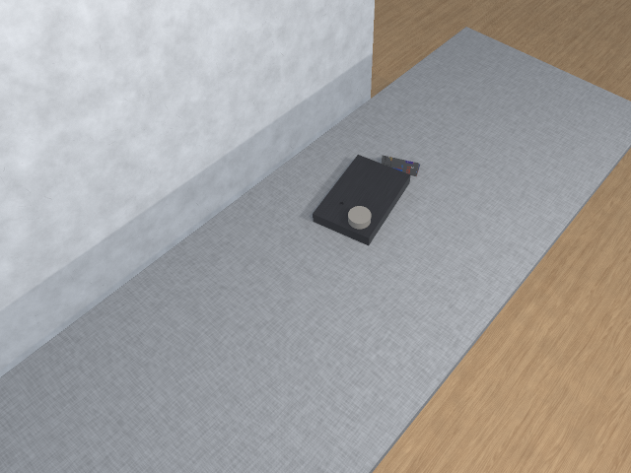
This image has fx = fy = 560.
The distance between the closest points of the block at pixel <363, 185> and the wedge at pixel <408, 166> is 0.8 centimeters.
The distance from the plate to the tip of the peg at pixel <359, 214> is 1.6 centimeters.
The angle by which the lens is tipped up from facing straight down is 38°.
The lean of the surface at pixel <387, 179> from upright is 90°.
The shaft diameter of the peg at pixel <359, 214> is 4.2 centimeters.
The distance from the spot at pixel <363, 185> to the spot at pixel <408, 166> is 10.6 centimeters.
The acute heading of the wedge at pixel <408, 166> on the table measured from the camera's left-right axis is 19°.
